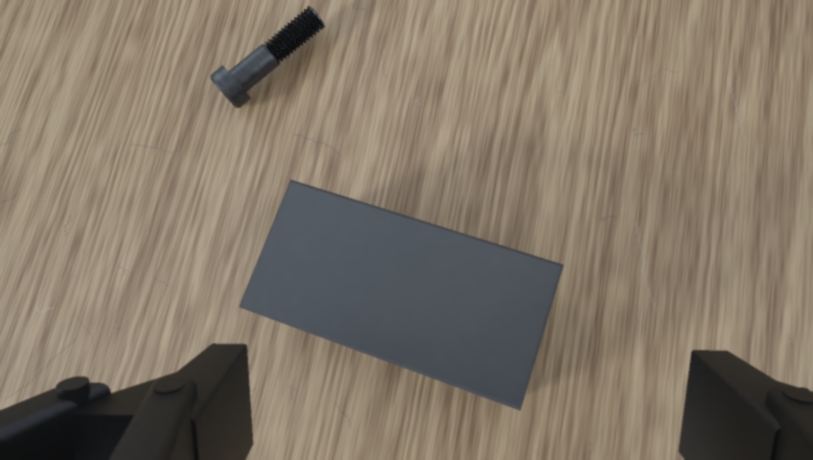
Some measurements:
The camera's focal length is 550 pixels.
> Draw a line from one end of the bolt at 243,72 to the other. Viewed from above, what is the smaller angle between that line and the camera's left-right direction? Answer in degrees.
~41 degrees
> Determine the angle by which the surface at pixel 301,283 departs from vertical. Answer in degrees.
~90 degrees
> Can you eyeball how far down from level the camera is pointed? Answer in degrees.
~75 degrees
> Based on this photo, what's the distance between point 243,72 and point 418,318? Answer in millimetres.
~116 mm
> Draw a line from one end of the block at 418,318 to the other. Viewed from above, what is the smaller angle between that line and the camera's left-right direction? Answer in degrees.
~19 degrees
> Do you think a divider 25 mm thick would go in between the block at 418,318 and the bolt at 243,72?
yes
